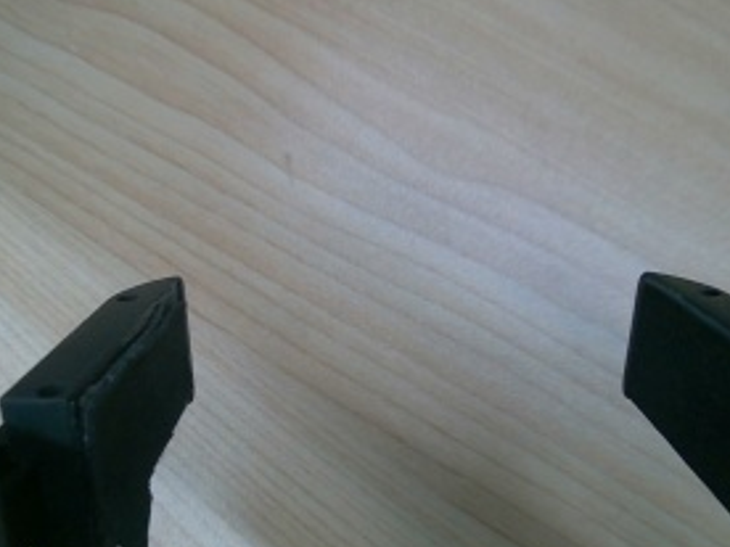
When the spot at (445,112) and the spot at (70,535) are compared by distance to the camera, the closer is the spot at (70,535).
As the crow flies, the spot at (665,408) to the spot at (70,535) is 8.5 cm.
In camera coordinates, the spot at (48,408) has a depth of 6.1 cm.
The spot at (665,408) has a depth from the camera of 9.0 cm.
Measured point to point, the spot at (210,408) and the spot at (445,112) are 10.1 cm apart.
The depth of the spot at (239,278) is 14.7 cm.
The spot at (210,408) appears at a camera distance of 13.7 cm.
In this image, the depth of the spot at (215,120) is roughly 16.2 cm.
